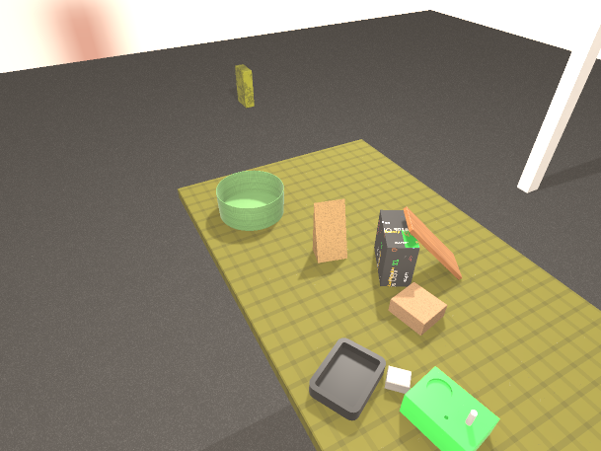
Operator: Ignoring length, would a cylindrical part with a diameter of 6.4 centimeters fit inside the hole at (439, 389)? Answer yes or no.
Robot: No.
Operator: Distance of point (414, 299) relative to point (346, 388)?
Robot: 19.0 centimeters.
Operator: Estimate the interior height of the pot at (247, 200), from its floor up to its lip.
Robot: 5.5 centimeters.
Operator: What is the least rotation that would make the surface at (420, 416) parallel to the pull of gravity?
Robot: 1°.
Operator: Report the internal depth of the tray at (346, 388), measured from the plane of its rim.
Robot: 1.4 centimeters.
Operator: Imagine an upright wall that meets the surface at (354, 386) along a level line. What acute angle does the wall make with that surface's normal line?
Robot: 0°.
